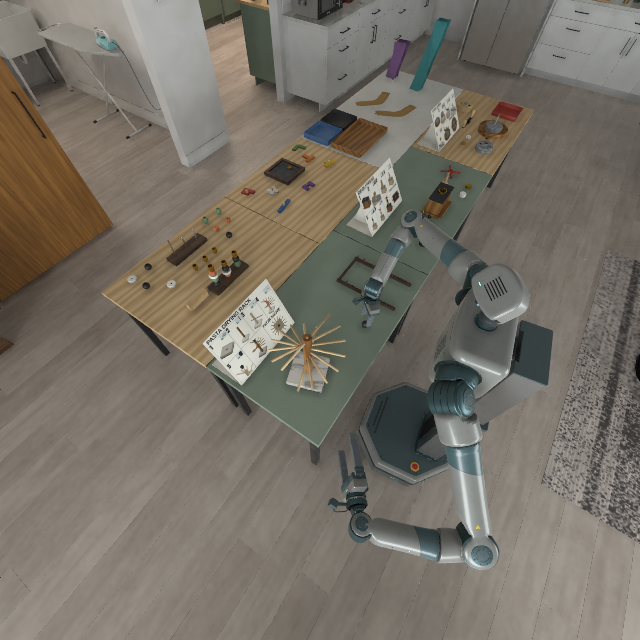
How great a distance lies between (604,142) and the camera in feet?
13.438

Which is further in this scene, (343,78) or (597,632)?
(343,78)

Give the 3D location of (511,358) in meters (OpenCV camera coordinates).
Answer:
(0.554, 0.111, 0.960)

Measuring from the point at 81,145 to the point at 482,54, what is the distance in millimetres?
5755

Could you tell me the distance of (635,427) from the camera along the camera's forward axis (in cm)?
224.9

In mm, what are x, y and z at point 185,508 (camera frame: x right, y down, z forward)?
(-800, 1122, 1976)

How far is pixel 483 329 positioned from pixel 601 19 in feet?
19.375

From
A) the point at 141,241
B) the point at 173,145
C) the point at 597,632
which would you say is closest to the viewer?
the point at 597,632

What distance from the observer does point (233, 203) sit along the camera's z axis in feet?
7.400

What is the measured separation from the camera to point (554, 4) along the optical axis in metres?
4.328

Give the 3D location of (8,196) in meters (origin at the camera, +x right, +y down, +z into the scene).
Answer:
(-2.295, -0.910, 2.447)

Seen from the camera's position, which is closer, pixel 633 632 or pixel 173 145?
pixel 633 632

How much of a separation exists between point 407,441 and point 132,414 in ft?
5.981

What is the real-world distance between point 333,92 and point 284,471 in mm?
4499

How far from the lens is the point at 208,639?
5.490 feet

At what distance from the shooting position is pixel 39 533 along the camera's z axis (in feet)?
6.245

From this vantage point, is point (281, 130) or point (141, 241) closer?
point (141, 241)

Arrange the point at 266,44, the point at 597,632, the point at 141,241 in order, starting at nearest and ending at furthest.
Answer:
the point at 597,632 < the point at 141,241 < the point at 266,44

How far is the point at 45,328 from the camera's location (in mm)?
2621

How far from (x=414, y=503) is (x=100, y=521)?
1.852 m

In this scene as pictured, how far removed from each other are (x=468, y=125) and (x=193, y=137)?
2763mm

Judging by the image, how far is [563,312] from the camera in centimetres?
274.8

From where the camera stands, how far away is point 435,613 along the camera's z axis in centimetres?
173.5
